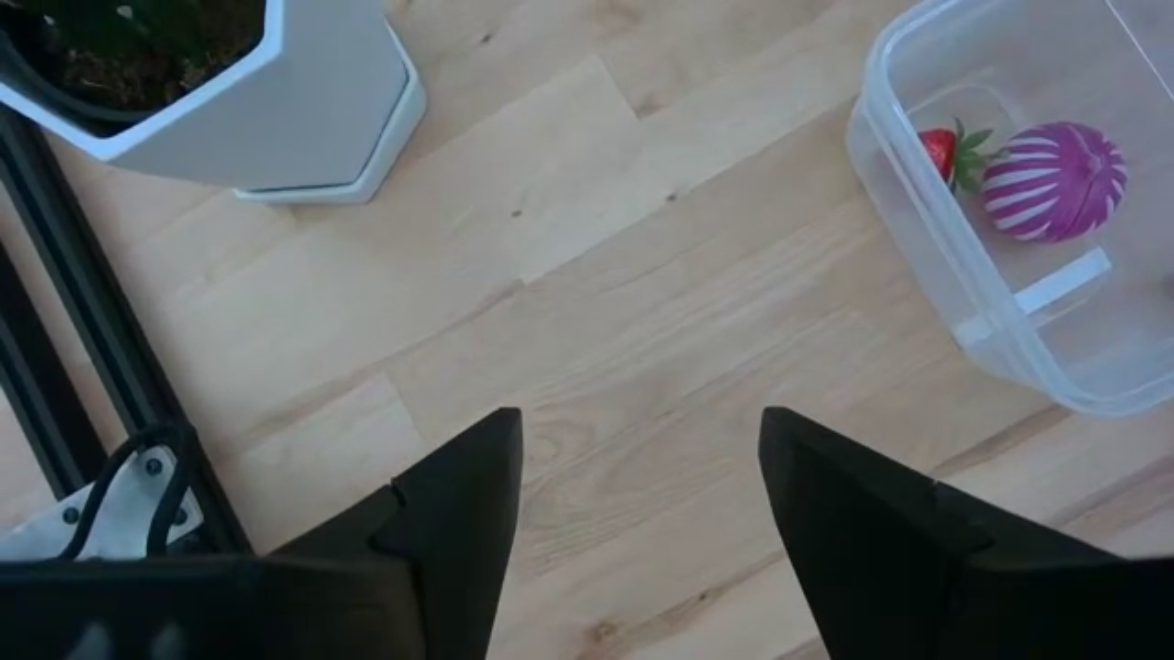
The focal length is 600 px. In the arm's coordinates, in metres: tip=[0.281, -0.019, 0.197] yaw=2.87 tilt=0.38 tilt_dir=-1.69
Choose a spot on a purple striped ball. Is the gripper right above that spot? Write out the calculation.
Purple striped ball: pixel (1057, 175)
Spot straight below the gripper: (636, 380)
Offset right in the image ≈ 0.186 m
Offset up in the image ≈ 0.094 m
Image right, in the arm's axes = (cos(yaw), sin(yaw)) = (cos(2.87), sin(2.87)) = (-0.963, 0.268)
Image up, in the arm's axes = (-sin(yaw), cos(yaw)) = (-0.268, -0.963)
Move = offset right × image right + offset up × image up = 0.186 × (-0.963, 0.268) + 0.094 × (-0.268, -0.963) = (-0.204, -0.041) m
Goal = tip + move = (0.281, -0.019) + (-0.204, -0.041) = (0.077, -0.060) m
Distance to move = √((-0.204)² + (-0.041)²) = 0.208 m
Lined up (within 0.02 m)? 0.208 ≥ 0.02, so no
